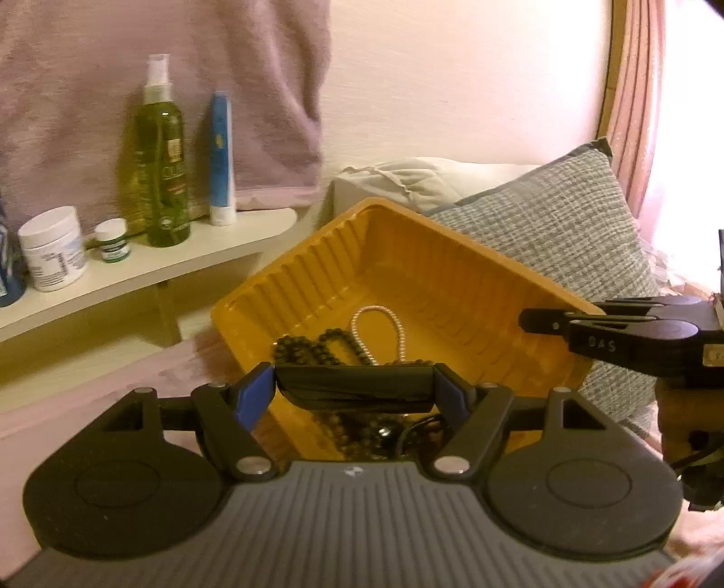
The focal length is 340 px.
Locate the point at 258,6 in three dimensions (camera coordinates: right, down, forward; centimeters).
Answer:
(-9.7, -28.6, 24.1)

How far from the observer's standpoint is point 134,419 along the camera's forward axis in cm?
7.5

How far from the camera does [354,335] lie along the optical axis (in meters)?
0.309

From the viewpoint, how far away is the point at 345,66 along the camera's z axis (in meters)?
0.401

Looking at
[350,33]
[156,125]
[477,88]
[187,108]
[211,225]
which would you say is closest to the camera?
[156,125]

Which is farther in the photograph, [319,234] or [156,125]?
[319,234]

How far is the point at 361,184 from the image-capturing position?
46.0 centimetres

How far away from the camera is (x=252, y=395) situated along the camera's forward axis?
0.372ft

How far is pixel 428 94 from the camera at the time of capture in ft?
1.730

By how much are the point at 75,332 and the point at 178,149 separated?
0.242 metres

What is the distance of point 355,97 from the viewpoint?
0.440 metres

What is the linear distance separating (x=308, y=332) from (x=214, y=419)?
0.826 feet

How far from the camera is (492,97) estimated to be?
0.653m

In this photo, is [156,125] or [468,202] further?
[468,202]

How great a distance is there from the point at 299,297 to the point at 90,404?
235 mm

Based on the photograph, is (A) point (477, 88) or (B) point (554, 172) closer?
(B) point (554, 172)

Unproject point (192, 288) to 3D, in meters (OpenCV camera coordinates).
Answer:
(-0.188, 0.001, 0.361)

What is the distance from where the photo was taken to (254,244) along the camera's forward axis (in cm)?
31.0

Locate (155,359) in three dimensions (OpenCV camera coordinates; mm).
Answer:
(-194, 70, 284)

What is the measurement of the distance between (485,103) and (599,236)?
48.5 cm

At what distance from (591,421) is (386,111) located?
1.741 ft

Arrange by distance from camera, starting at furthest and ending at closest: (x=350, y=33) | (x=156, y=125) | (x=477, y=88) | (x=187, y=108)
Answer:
(x=477, y=88)
(x=350, y=33)
(x=187, y=108)
(x=156, y=125)

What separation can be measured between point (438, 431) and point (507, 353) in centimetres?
9.5
